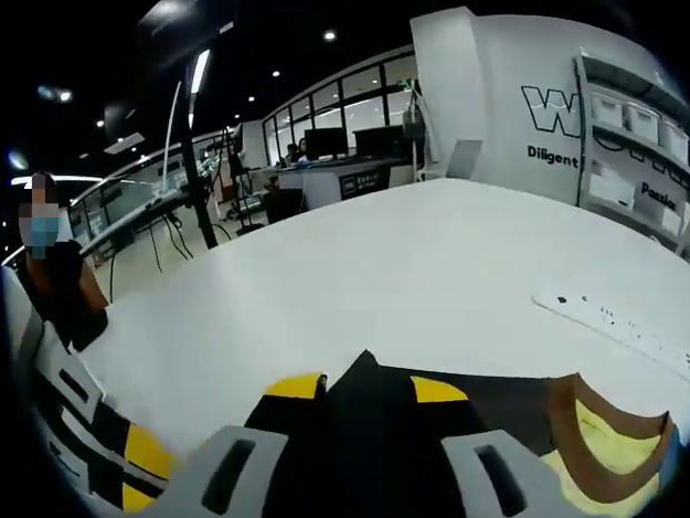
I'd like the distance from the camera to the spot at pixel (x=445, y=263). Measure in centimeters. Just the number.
24.0
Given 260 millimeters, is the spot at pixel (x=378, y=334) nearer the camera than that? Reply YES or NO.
YES
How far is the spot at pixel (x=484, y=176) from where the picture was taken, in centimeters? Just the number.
190.6
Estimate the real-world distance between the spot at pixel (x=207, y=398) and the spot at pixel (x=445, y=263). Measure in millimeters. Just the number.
257
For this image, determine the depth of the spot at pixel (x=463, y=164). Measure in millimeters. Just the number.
1622
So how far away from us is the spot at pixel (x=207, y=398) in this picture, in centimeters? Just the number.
11.9
